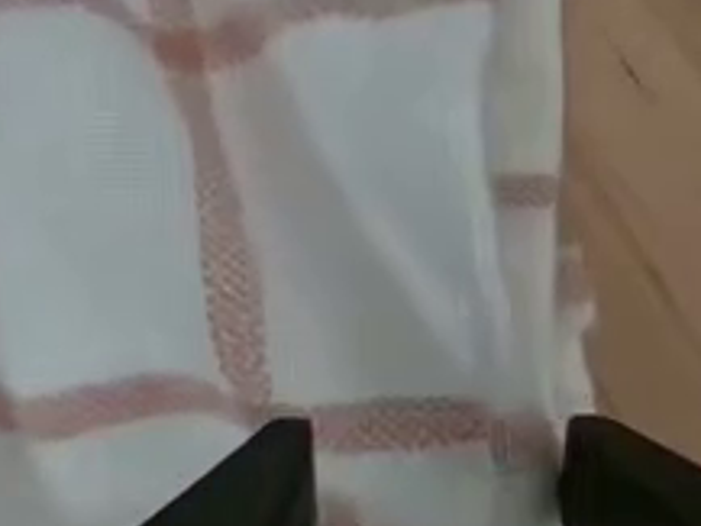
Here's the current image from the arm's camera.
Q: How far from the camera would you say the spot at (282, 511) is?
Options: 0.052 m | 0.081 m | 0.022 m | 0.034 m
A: 0.081 m
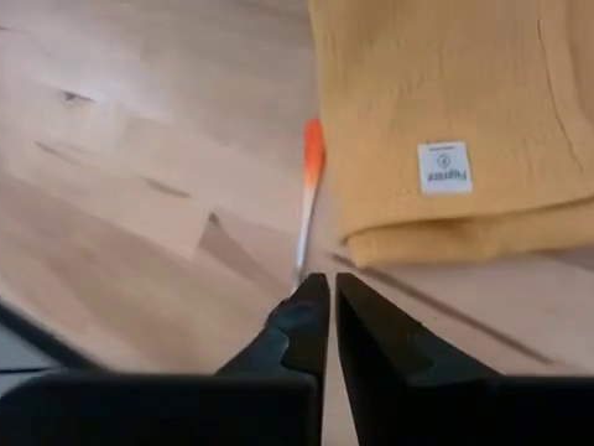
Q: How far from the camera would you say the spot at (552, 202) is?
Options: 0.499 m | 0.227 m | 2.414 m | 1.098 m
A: 0.227 m
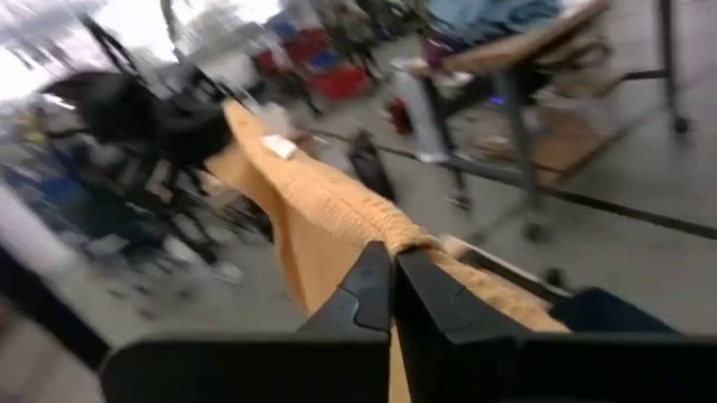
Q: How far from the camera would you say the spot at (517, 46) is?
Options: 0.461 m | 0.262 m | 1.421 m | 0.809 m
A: 1.421 m
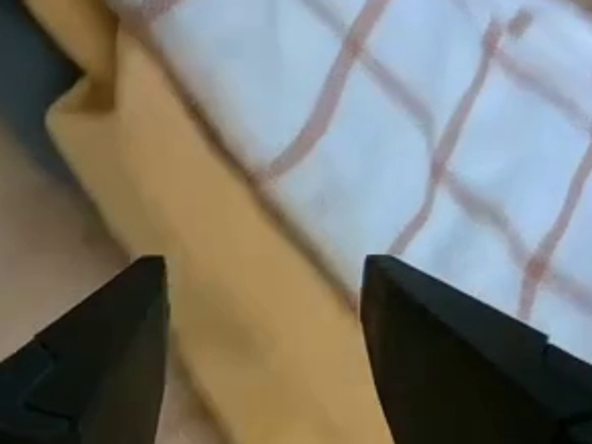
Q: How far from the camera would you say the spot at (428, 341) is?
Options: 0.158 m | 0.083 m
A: 0.083 m
